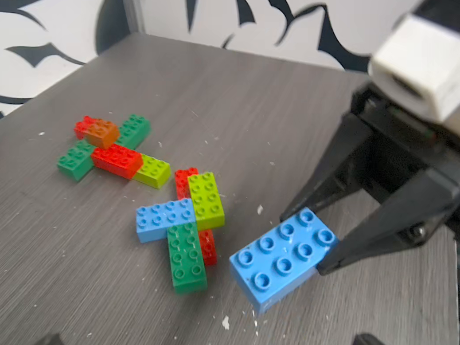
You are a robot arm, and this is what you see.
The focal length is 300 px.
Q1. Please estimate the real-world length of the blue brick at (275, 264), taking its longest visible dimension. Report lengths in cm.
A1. 6.4 cm

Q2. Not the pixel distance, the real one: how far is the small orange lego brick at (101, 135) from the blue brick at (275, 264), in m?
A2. 0.311 m

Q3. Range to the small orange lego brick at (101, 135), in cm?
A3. 40.6 cm

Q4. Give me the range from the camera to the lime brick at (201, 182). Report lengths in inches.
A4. 14.2 in

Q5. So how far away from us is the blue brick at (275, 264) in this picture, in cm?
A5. 17.9 cm

